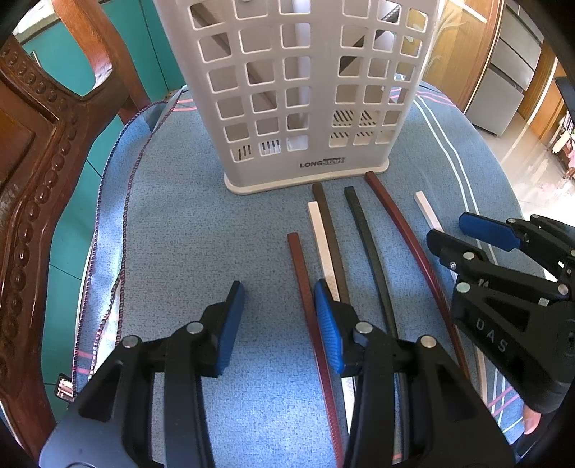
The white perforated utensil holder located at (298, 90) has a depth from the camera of 95 mm.
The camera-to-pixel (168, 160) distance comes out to 167 mm.
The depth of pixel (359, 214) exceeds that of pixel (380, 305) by 25 mm.
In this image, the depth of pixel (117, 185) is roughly 162 mm.
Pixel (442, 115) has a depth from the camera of 179 mm.
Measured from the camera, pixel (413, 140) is 172 mm away.
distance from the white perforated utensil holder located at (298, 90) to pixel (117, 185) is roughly 175 mm
